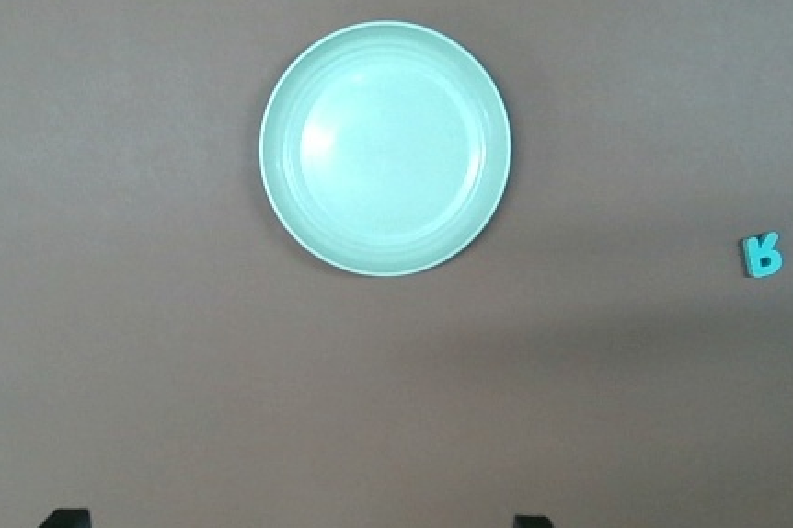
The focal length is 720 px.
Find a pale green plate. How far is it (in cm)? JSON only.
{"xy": [385, 131], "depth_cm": 58.2}
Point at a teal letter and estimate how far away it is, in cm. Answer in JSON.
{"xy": [760, 254], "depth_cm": 59.1}
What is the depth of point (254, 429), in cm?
62.8
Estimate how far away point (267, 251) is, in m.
0.60
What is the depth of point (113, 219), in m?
0.60
